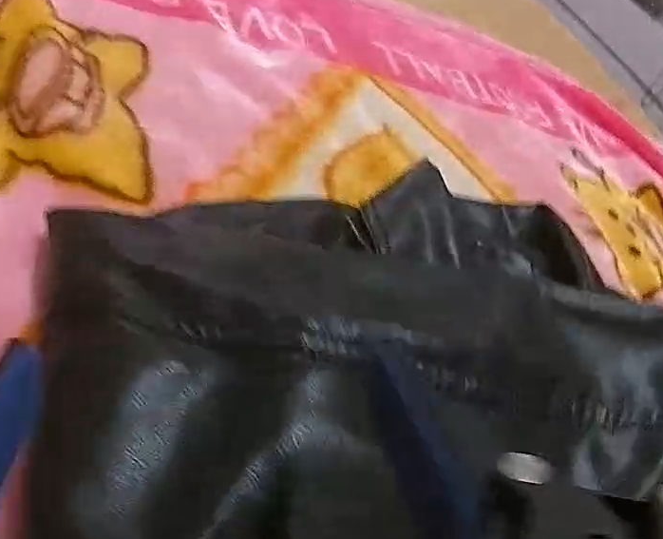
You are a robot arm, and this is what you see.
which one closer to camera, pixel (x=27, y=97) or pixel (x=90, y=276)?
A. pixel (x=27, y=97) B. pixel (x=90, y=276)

B

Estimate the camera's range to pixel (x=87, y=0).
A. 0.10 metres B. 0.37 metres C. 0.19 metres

B

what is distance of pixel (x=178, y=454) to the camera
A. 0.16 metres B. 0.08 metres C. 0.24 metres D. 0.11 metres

A

